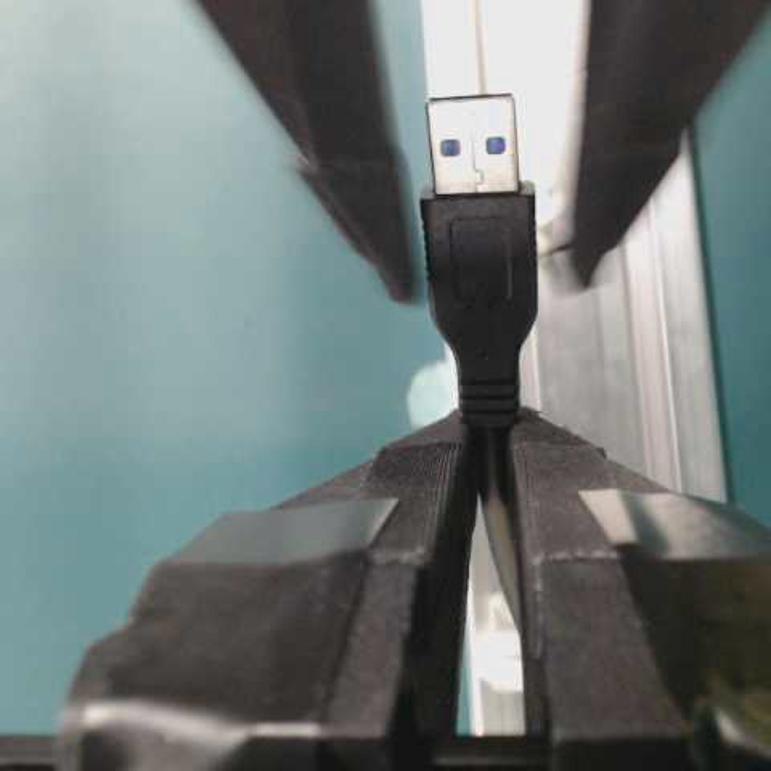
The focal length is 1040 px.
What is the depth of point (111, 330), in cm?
25.6
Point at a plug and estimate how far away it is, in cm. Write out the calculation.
Pixel: (479, 209)
Edge pixels: (473, 98), (486, 425)
Apparent size = √((486 − 473)² + (425 − 98)²) = 327 px
True size ≈ 4.6 cm
Depth = focal length × true size ÷ apparent size = 1040 × 4.6 ÷ 327 = 14.6 cm
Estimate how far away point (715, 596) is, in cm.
7.7
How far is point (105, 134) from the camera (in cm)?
26.2
